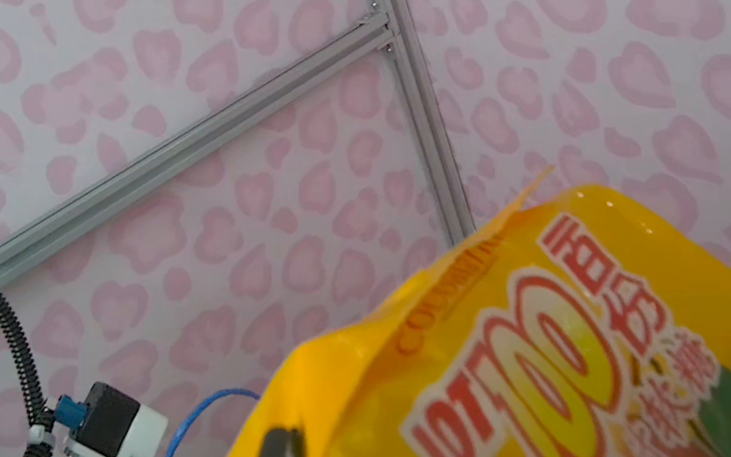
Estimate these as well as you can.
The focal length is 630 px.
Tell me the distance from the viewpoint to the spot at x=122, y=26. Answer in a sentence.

Relative to the camera, the spot at x=122, y=26 sits at a depth of 605 millimeters.

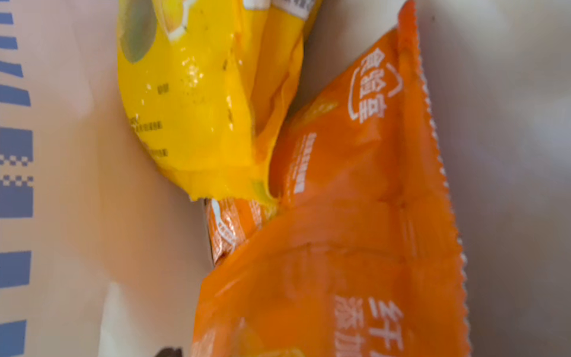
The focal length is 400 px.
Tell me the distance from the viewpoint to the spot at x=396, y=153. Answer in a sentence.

Relative to the camera, the spot at x=396, y=153 sits at a depth of 92 millimeters.

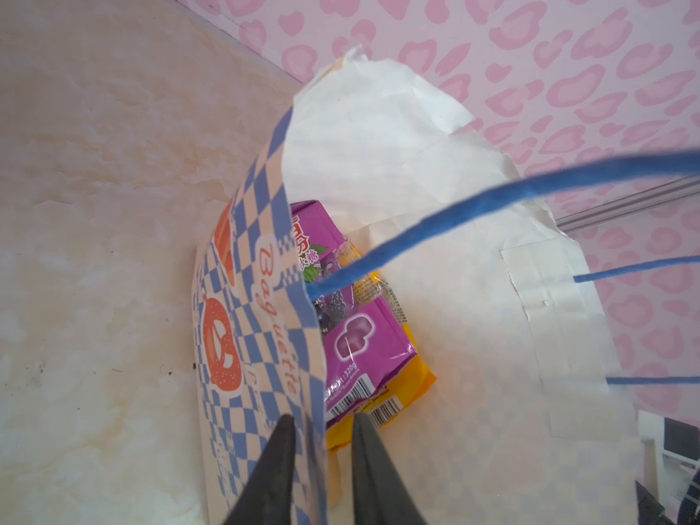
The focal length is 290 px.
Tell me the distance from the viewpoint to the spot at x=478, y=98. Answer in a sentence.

Relative to the camera, the spot at x=478, y=98 sits at a depth of 534 millimeters.

